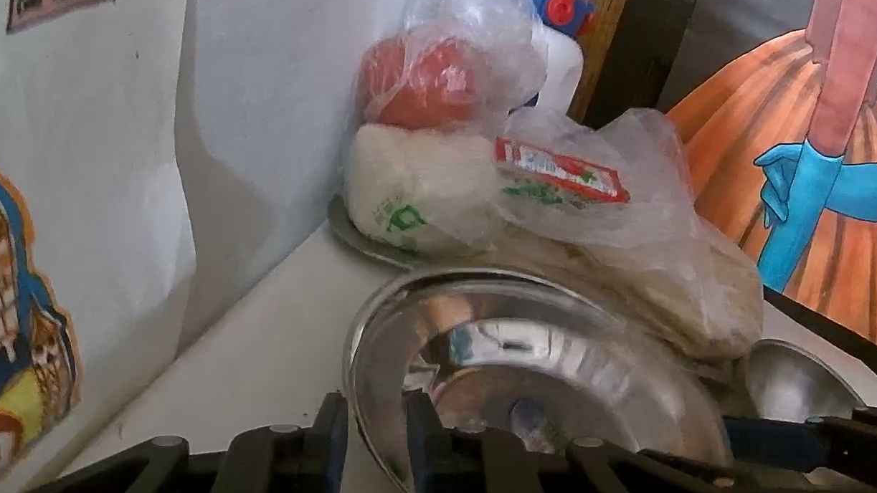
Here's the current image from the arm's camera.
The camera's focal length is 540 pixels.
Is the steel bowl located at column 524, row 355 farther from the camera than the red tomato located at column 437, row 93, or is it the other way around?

The red tomato.

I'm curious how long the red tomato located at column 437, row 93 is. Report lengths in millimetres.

Around 69 mm.

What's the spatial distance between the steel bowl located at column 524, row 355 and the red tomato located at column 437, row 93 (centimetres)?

Around 15.5 cm.

